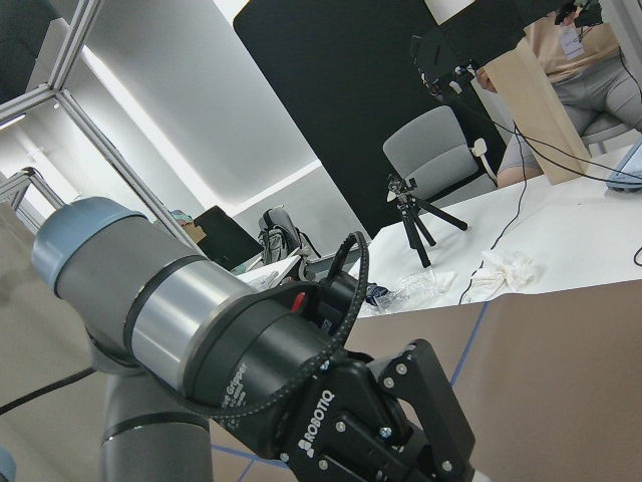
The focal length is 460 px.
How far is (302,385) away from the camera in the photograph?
238mm

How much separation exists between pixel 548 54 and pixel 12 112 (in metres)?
1.537

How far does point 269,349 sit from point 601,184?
1197 millimetres

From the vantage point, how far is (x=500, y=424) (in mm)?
647

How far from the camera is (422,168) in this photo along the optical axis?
8.631ft

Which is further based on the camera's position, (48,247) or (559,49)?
(559,49)

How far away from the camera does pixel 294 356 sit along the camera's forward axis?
24.2 cm

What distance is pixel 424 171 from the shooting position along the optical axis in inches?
103.51

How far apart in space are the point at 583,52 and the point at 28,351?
1784mm

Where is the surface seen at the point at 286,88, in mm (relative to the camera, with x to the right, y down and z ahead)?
(-233, -976, 3007)

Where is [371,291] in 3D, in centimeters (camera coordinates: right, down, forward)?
(14.9, 15.7, 139.6)

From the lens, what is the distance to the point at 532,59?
1205mm

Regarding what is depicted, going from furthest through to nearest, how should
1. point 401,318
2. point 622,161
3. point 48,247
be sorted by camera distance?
point 622,161 → point 401,318 → point 48,247

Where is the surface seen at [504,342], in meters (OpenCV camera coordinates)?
(0.304, 0.173, 0.775)

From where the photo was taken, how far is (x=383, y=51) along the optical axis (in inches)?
100.19

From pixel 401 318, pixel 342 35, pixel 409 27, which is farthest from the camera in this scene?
pixel 342 35

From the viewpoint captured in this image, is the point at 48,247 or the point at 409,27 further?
the point at 409,27

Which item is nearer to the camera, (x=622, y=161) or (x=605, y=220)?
(x=605, y=220)

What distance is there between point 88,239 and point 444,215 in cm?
125.5

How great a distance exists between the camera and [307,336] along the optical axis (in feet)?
0.829

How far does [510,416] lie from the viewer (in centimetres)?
64.9

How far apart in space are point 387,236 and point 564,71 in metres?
0.803

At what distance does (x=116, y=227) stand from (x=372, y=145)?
2724mm
